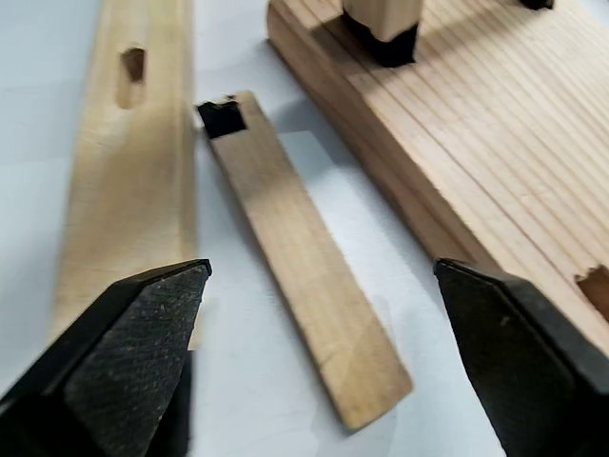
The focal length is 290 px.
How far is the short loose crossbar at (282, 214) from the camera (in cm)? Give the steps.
Real size ≈ 14.4 cm
Opposite edges: (224, 97), (383, 414)
Apparent size = sqrt((383 - 224)^2 + (414 - 97)^2) = 355 px
Depth = focal length * real size / apparent size = 290 * 14.4 / 355 = 11.8 cm
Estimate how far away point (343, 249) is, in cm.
12.2
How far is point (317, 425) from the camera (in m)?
0.097
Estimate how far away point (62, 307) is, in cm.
9.4
